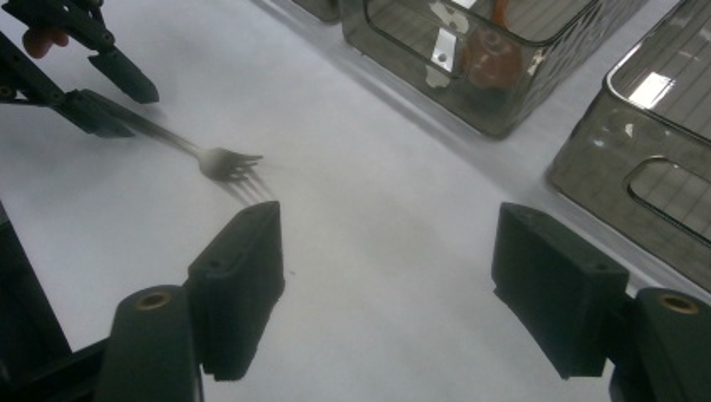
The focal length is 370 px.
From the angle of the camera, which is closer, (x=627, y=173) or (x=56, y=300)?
(x=627, y=173)

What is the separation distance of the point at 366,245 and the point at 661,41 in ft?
0.695

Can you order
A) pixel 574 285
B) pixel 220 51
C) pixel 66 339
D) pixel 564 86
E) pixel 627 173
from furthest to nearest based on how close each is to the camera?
pixel 220 51 > pixel 564 86 > pixel 66 339 > pixel 627 173 > pixel 574 285

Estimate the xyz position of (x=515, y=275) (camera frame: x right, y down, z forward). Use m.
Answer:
(0.040, 0.018, 0.089)

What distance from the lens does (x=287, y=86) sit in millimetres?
273

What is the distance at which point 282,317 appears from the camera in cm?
19.7

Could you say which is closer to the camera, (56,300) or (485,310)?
(485,310)

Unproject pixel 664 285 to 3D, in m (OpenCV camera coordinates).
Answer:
(0.161, 0.044, 0.187)

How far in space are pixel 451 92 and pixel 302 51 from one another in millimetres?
128

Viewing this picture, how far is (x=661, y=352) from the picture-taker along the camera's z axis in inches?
2.11

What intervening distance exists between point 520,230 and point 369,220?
135mm

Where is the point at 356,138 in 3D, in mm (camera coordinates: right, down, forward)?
(1, -43, 246)

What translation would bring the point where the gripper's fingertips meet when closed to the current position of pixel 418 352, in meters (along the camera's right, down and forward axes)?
(0.023, 0.070, 0.072)

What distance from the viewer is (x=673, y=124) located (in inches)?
5.55

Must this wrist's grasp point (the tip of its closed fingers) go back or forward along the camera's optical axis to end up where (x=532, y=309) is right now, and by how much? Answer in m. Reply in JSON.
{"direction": "back", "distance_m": 0.029}

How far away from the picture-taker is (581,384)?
171 mm

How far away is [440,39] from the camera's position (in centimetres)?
25.5

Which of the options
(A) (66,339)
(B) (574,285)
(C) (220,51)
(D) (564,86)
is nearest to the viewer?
(B) (574,285)

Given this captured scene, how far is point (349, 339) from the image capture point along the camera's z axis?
0.189m

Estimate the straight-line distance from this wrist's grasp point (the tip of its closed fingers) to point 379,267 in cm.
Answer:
9.8

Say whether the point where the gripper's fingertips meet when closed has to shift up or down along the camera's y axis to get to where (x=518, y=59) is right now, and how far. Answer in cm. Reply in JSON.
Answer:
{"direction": "up", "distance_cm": 7.6}

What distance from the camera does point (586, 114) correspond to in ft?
0.558

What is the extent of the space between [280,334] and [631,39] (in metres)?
0.315

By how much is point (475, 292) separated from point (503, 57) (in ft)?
0.399

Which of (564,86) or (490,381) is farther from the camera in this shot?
(564,86)

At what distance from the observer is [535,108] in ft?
0.786

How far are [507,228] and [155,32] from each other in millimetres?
342
